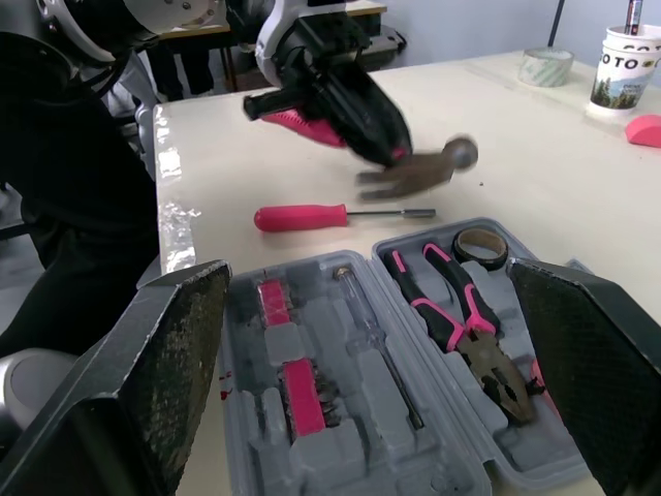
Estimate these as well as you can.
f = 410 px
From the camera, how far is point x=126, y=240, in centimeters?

Approx. 83.9 centimeters.

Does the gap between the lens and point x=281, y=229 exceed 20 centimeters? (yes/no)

Yes.

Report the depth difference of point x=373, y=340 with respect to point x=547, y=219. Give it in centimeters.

Approx. -11.4 centimeters.

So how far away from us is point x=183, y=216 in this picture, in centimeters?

Approx. 41.6 centimeters.

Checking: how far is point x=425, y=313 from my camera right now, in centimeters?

Approx. 27.3 centimeters.

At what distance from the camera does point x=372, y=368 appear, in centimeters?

Approx. 24.6 centimeters.

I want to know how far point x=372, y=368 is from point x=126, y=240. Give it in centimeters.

Approx. 75.3 centimeters.

